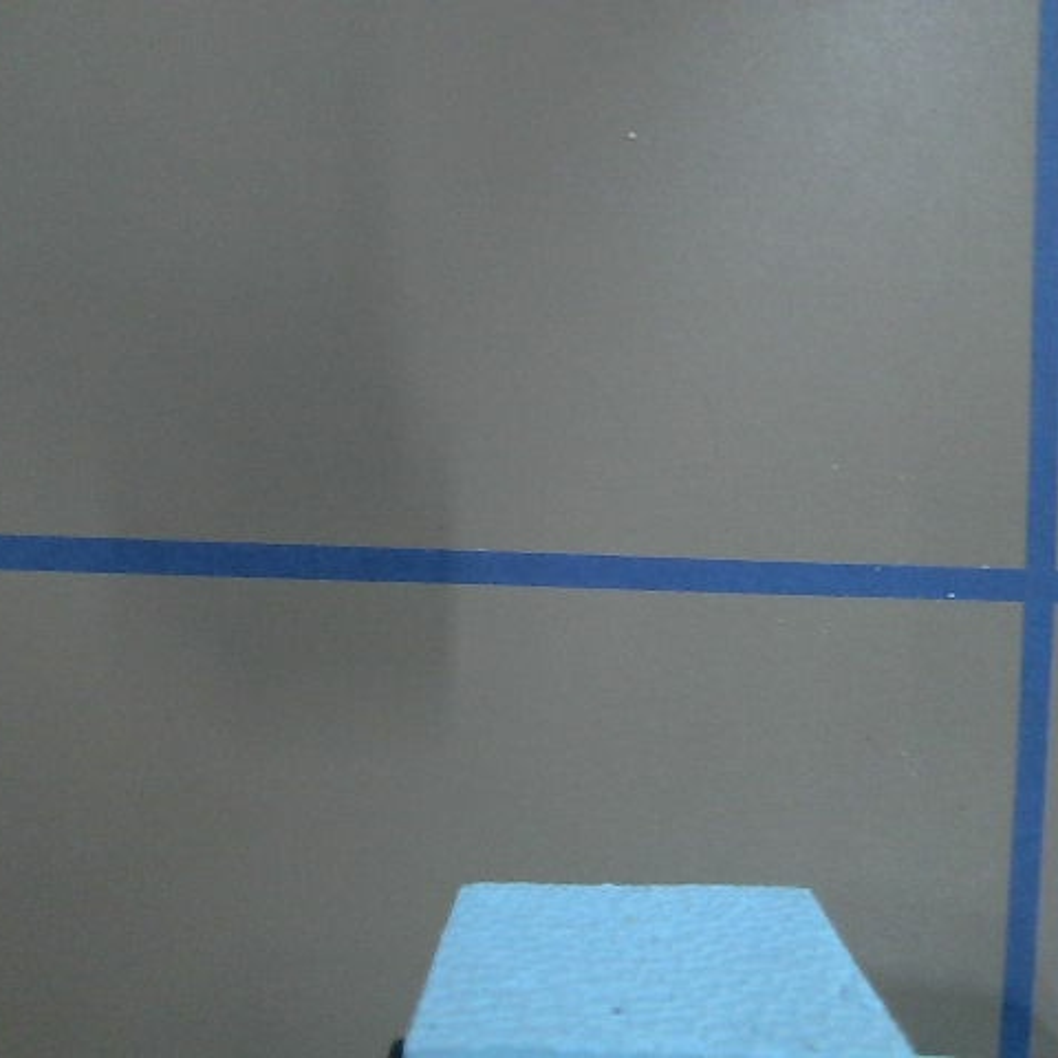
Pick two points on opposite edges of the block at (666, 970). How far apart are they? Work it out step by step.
True span: about 5.6 cm
Edge pixels: (430, 970), (858, 970)
Span in the image = 858 - 430 = 428 px
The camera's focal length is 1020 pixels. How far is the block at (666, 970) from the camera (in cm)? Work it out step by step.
Distance = focal length * true span / span in the image = 1020 * 5.6 / 428 = 13.3 cm
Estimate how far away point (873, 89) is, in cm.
30.9
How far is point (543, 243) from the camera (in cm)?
30.2
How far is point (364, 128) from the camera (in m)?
0.297
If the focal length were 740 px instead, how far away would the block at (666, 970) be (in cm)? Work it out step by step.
Distance = focal length * true span / span in the image = 740 * 5.6 / 428 = 9.7 cm
